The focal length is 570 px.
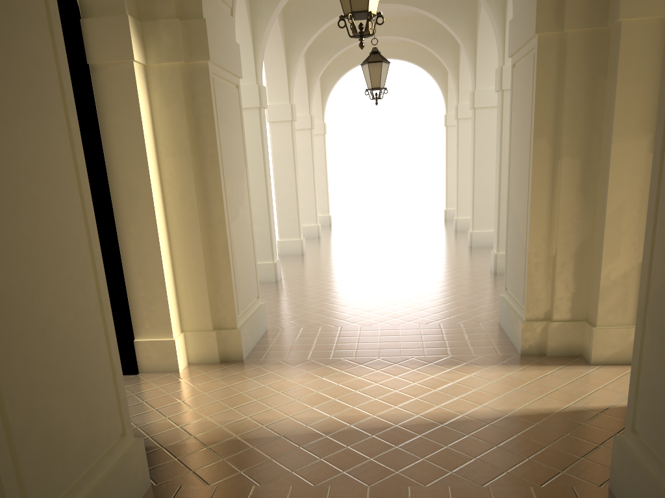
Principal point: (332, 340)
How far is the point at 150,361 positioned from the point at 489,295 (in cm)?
599

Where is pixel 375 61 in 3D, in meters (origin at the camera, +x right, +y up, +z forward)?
(0.70, 4.52, 9.24)

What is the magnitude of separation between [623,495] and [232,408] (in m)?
3.68

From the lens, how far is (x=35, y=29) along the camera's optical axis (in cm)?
329

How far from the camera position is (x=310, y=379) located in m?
6.63

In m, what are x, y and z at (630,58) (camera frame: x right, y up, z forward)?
(2.96, 2.80, 5.65)

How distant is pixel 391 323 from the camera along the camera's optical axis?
8.69 m

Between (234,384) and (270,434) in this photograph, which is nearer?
(270,434)

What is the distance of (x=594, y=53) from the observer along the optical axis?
593 centimetres

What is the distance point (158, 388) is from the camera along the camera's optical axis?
21.7 ft

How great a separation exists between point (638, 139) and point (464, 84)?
527 inches

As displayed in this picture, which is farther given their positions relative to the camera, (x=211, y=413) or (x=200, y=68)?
(x=200, y=68)

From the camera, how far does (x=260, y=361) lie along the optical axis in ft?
24.1

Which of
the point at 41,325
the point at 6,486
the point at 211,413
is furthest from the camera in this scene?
the point at 211,413

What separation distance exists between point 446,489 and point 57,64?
153 inches

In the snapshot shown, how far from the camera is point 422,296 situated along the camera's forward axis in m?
10.3

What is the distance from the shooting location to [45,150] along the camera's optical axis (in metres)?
3.35

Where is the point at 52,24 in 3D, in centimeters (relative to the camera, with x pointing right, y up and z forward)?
(-171, 192, 346)

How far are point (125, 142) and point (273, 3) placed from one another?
6.28 meters

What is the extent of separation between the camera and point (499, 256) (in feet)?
38.7

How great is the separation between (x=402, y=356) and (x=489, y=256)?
778 cm

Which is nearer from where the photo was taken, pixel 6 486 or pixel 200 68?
pixel 6 486

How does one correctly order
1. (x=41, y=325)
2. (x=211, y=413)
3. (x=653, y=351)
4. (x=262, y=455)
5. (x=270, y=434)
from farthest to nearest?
(x=211, y=413) > (x=270, y=434) > (x=262, y=455) > (x=653, y=351) > (x=41, y=325)
